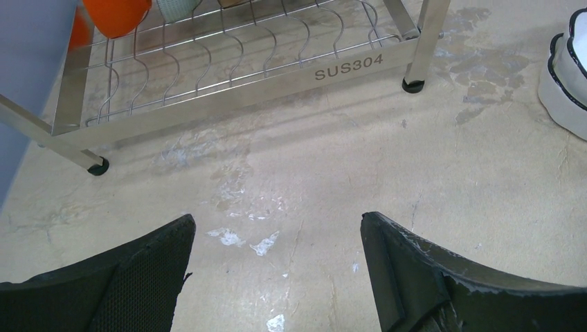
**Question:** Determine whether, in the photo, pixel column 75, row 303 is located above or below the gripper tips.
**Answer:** Pixel column 75, row 303 appears below the gripper tips in the photo.

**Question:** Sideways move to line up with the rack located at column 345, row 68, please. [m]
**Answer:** Maybe 0.052 m to the right.

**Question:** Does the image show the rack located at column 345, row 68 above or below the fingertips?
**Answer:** The rack located at column 345, row 68 appears above the fingertips in the image.

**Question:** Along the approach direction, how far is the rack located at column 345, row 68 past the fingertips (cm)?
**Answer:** 17.4 cm in the pointing direction.

